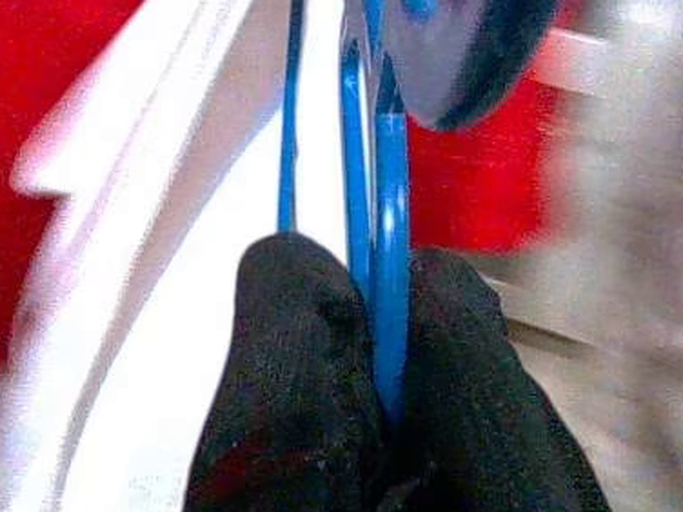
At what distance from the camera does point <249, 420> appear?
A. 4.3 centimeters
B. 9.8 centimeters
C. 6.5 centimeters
C
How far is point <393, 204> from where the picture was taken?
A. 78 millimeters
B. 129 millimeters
A
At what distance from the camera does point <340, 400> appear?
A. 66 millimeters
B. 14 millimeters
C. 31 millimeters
A
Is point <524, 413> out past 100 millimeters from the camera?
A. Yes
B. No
B
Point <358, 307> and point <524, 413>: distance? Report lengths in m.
0.019 meters
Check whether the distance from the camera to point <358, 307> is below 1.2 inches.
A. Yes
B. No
B
